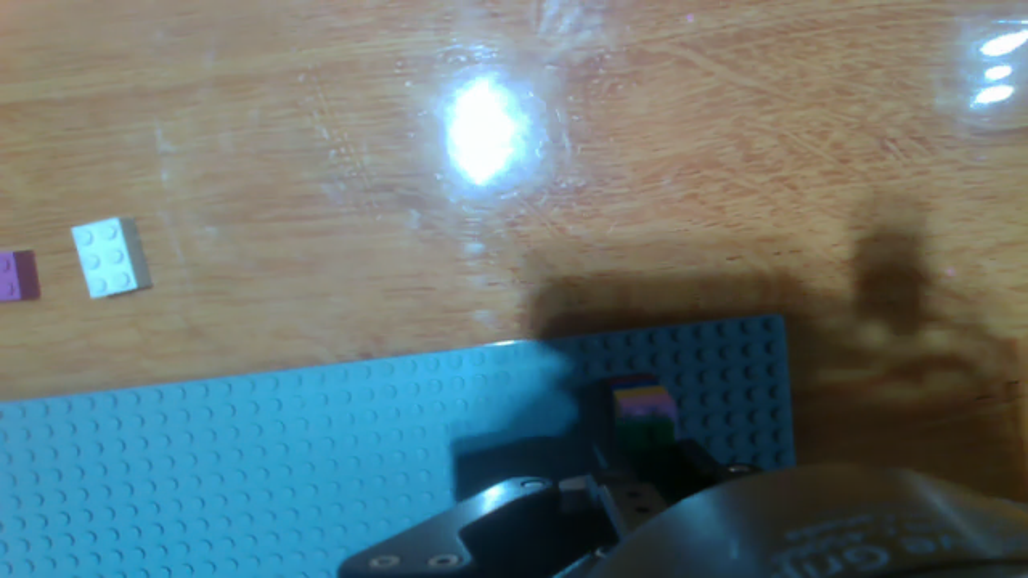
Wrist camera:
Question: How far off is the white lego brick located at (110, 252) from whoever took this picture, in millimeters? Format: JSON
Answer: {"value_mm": 240}

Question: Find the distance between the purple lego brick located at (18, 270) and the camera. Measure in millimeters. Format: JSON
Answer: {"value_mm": 242}

